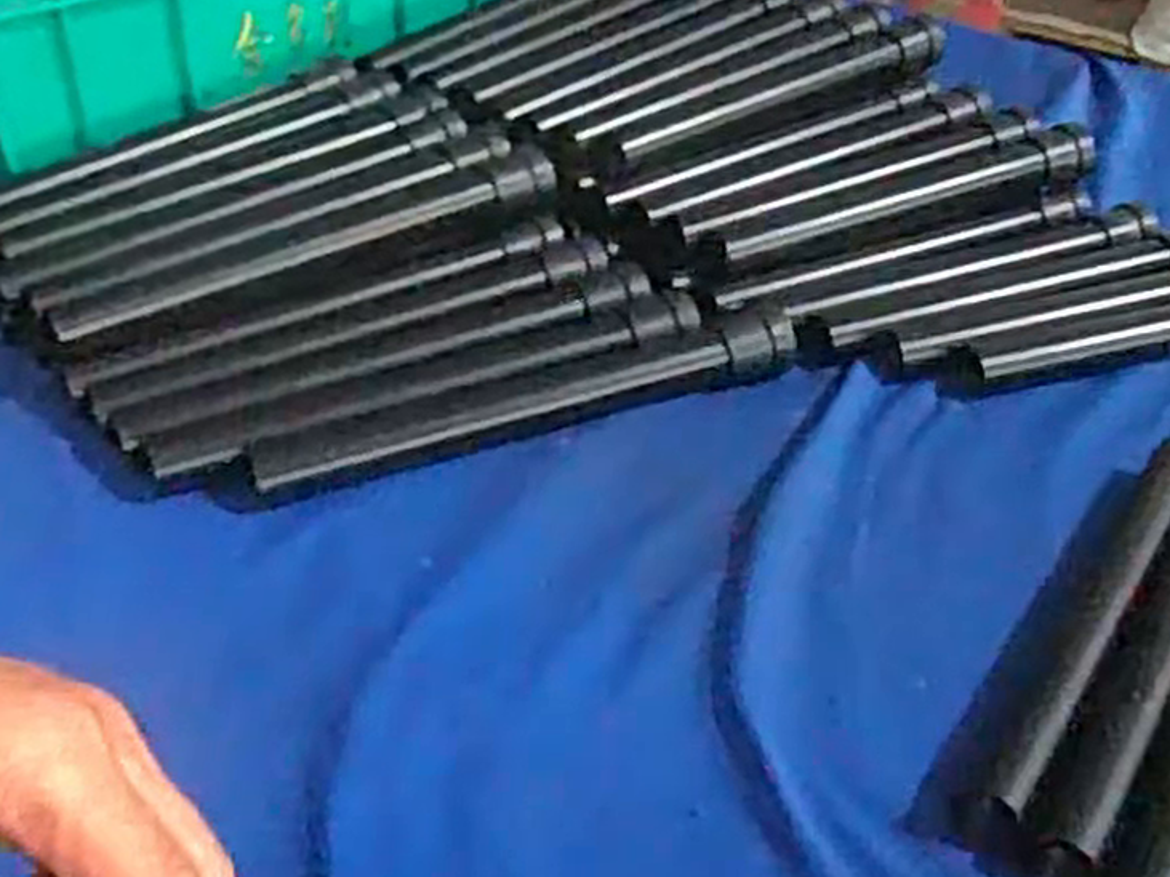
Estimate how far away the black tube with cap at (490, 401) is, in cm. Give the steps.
Edge pixels: (253, 472), (795, 329)
True span ~ 25.4 cm
Span in the image = sqrt((795 - 253)**2 + (472 - 329)**2) = 561 px
Focal length ~ 1260 px
Depth = focal length * true span / span in the image = 1260 * 25.4 / 561 = 57.0 cm
